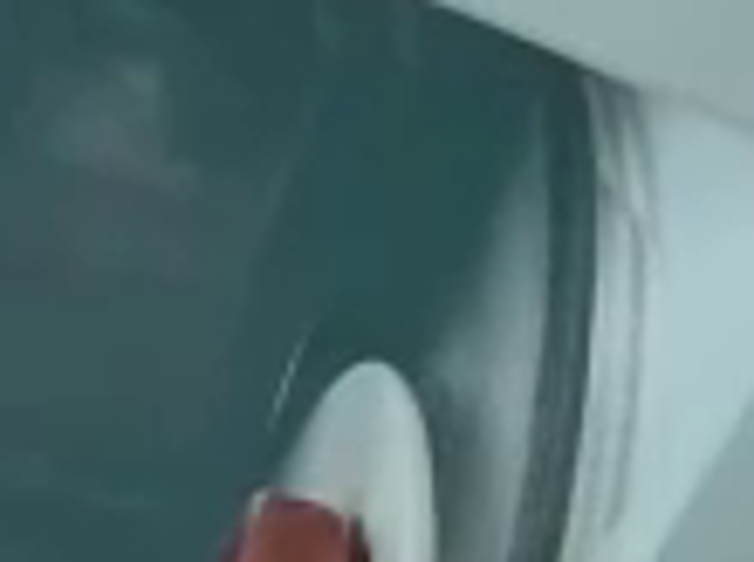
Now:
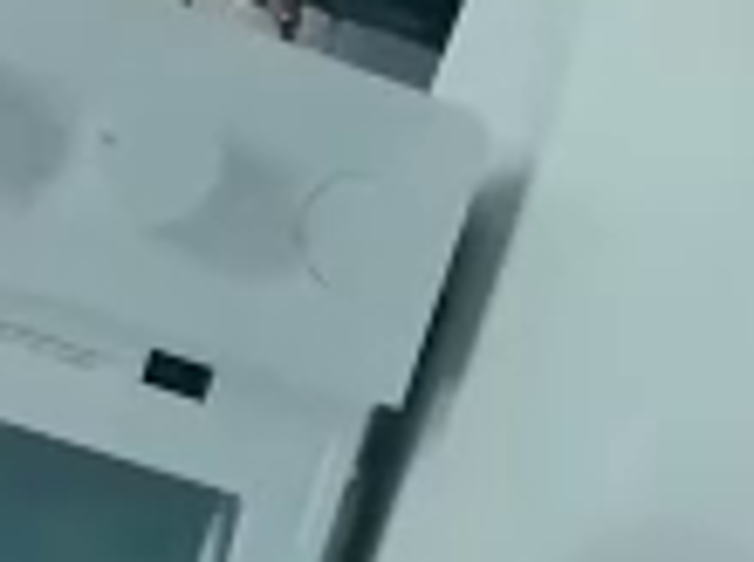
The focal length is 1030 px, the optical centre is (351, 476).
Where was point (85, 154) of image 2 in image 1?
out of view
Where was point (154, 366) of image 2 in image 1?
out of view
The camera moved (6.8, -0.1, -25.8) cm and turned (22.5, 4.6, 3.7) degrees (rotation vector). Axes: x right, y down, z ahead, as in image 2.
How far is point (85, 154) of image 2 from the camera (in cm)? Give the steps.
Same point in image 1: out of view, so can't triangulate
Estimated depth ≈ 28.6 cm
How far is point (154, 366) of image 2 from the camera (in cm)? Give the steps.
Same point in image 1: out of view, so can't triangulate
Estimated depth ≈ 33.4 cm
